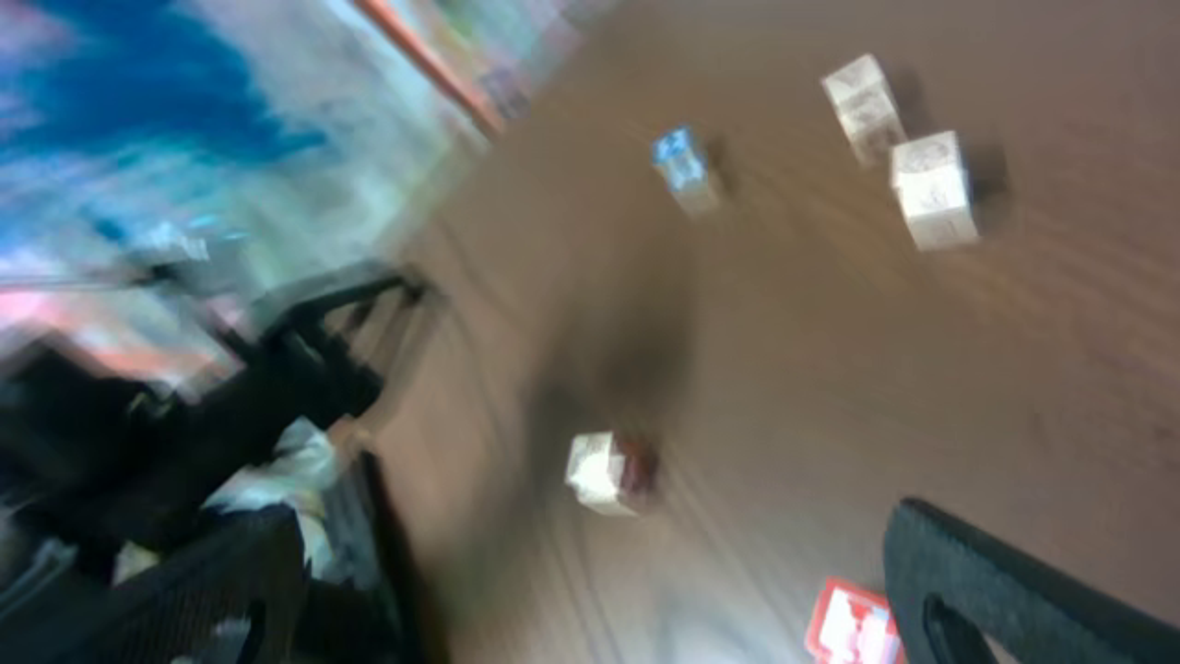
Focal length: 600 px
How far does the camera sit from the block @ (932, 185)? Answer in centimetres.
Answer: Roughly 30.3 centimetres.
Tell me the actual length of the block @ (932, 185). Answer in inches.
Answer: Maybe 2.3 inches.
